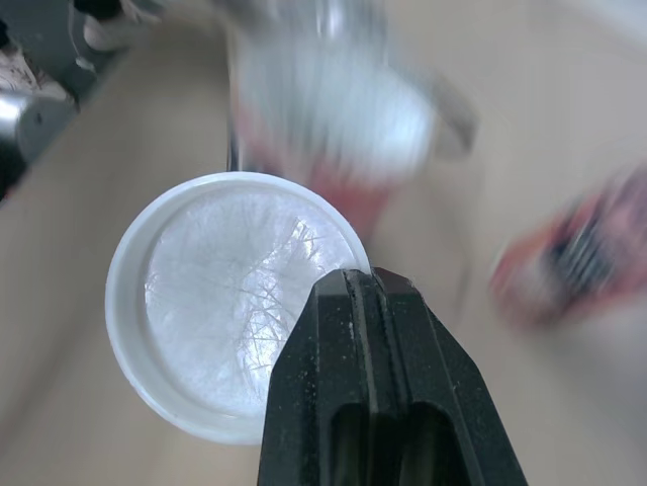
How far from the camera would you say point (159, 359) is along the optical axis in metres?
0.104

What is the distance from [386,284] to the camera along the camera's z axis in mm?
80

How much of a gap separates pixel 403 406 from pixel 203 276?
70mm

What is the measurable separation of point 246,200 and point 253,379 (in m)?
0.047

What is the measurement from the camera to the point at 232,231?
0.355ft

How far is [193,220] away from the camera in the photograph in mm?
107

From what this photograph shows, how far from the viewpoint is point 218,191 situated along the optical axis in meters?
0.106

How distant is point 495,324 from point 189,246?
235 millimetres

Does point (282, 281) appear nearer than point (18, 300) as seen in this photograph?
Yes

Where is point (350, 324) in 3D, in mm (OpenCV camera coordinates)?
(4, 14, 69)

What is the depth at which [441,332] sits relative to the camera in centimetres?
7.0

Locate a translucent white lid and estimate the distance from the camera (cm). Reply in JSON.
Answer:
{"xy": [237, 304], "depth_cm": 10.9}

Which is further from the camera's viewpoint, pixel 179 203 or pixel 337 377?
pixel 179 203

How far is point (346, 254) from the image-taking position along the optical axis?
0.343ft

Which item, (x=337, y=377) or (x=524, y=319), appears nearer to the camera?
(x=337, y=377)

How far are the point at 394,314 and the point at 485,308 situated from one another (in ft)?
0.769

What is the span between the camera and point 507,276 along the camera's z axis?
29.5 centimetres

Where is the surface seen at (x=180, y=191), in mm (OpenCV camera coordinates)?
(-37, -13, 102)
